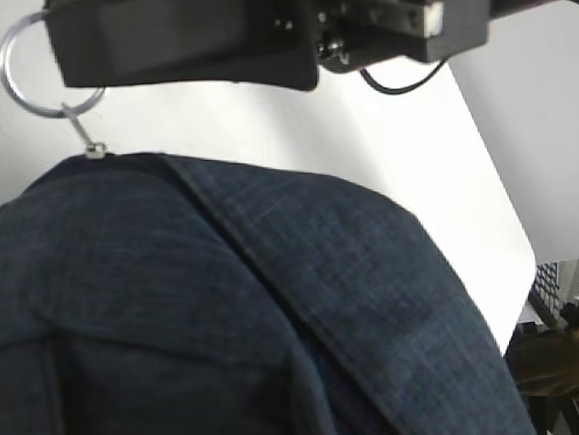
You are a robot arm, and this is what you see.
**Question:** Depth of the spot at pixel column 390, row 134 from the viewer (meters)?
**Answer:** Maybe 0.550 m.

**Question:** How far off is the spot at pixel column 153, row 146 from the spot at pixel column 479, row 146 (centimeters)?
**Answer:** Just about 47.0 cm.

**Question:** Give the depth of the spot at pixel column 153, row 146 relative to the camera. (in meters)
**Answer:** About 0.349 m from the camera.

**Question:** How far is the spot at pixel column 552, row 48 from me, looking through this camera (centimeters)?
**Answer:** Roughly 60.8 cm.

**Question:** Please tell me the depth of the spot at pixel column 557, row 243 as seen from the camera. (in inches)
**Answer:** 29.0 in or so.

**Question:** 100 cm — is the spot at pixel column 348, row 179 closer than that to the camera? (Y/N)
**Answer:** Y

